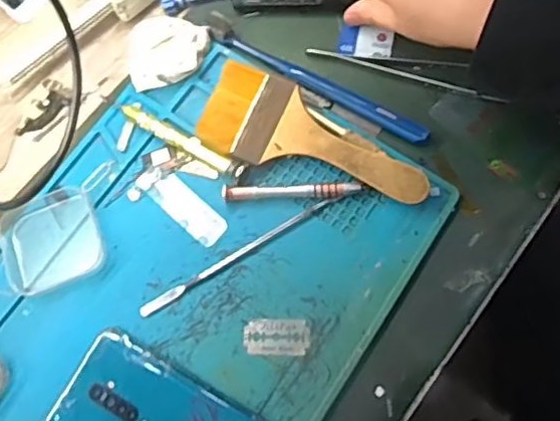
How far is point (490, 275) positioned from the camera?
15.92 inches

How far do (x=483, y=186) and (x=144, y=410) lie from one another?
0.263 meters

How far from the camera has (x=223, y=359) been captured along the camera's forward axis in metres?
0.412

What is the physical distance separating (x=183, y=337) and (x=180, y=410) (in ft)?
0.144

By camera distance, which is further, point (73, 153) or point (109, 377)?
point (73, 153)

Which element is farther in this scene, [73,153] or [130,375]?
[73,153]

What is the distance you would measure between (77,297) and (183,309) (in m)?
0.072

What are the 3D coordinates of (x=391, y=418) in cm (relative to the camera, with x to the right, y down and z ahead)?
(6.9, 12.5, 39.1)

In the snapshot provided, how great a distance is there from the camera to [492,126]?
1.408 ft

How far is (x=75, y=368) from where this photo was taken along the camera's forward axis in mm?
417

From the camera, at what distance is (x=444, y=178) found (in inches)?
16.69

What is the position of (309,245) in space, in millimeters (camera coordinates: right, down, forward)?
(20, 23, 424)

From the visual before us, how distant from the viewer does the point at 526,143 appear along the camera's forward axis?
0.422 m

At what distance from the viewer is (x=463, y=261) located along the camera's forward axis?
409mm

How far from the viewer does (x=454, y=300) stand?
40.6 cm

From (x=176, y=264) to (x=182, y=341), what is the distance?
0.163ft

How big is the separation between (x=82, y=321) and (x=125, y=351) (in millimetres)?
37

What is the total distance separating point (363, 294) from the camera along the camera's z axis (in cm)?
41.1

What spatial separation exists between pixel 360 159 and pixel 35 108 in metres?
0.252

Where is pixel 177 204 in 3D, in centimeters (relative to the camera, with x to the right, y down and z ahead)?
(-7.1, -0.5, 43.9)
